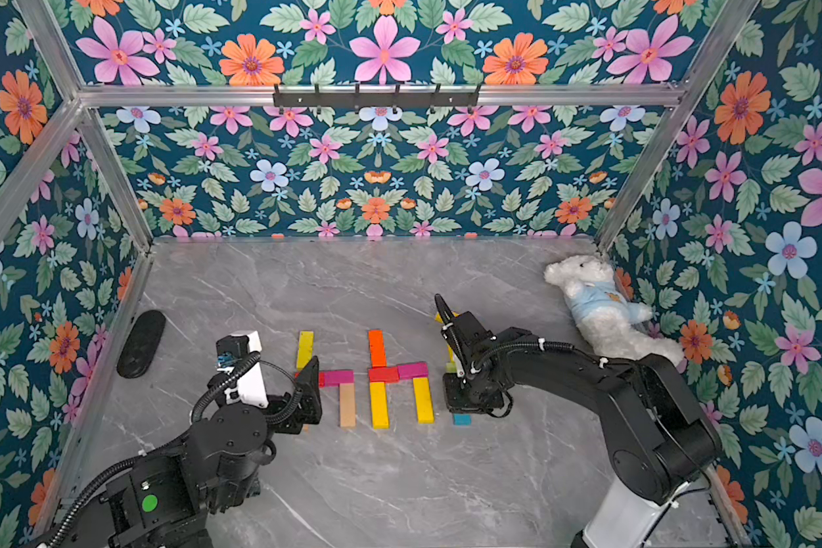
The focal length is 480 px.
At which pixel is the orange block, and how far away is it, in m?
(377, 343), 1.026 m
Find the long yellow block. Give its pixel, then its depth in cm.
(306, 342), 102.5 cm
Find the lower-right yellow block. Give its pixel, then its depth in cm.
(378, 391), 95.2 cm
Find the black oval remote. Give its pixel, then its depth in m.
(137, 354), 0.980 m
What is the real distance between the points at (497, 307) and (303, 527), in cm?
62.1
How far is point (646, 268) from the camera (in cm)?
111.3
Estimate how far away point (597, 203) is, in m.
1.19
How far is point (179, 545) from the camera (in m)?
0.66
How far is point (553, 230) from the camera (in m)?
1.25
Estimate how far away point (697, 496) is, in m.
0.84
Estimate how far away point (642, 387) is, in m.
0.54
